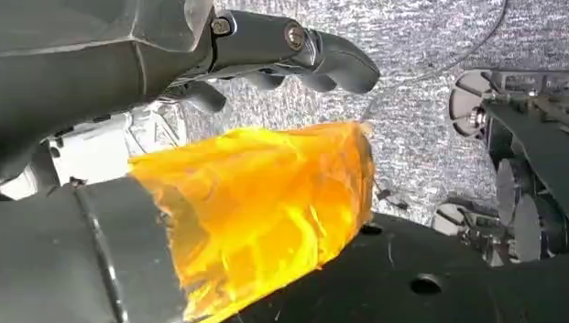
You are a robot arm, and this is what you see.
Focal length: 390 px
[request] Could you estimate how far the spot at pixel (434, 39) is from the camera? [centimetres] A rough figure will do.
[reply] Roughly 55 centimetres from the viewpoint.
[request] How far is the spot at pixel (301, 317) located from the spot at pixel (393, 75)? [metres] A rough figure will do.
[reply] Best guess: 0.54 metres.
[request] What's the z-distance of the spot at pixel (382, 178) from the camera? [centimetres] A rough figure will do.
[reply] Approximately 66 centimetres.
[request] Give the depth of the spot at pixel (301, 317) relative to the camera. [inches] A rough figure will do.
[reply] I'd estimate 4 inches.
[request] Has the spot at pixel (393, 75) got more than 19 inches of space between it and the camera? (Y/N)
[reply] Y.
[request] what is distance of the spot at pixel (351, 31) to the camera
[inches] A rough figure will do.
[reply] 24 inches, roughly.
